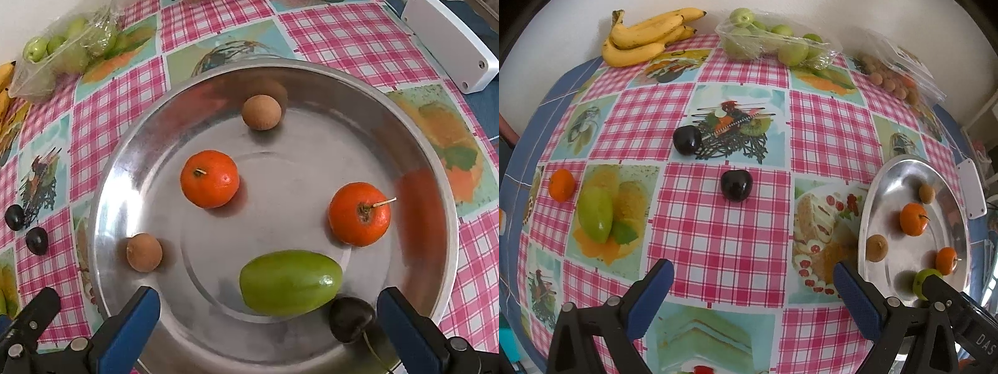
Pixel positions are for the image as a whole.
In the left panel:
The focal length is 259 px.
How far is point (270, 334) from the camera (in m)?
0.153
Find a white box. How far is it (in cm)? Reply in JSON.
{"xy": [451, 41], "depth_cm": 15.3}
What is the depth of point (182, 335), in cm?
15.7
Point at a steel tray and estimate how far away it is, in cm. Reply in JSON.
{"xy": [415, 161], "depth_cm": 14.0}
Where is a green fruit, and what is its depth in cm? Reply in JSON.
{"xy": [290, 282], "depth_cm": 12.9}
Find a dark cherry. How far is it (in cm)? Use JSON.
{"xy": [352, 319], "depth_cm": 13.2}
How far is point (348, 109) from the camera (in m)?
0.161
